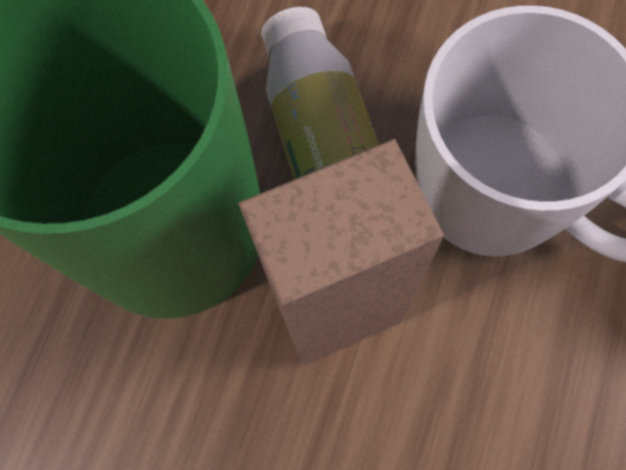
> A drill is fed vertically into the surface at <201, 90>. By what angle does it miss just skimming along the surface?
1 deg.
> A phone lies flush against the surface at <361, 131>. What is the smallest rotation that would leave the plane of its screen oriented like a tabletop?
39 deg.
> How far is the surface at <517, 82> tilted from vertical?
5 deg.
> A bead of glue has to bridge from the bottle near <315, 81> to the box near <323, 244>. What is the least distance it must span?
2 centimeters.
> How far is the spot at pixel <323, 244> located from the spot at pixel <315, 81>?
14 centimeters.
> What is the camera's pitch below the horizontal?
73 deg.
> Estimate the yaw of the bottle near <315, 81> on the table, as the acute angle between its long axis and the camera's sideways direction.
73 deg.
